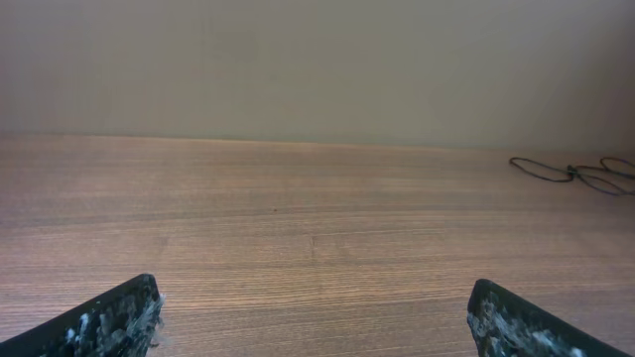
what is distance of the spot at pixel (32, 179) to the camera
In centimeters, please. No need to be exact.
The camera is 42 centimeters from the spot at pixel (32, 179).
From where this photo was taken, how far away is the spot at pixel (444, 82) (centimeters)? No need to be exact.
Roughly 63 centimeters.
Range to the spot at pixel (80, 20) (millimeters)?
Roughly 484 millimeters.
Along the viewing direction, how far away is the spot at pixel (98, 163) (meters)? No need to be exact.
About 0.48 meters.
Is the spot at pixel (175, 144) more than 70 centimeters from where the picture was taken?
Nope.
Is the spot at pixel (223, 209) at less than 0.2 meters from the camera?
Nope.
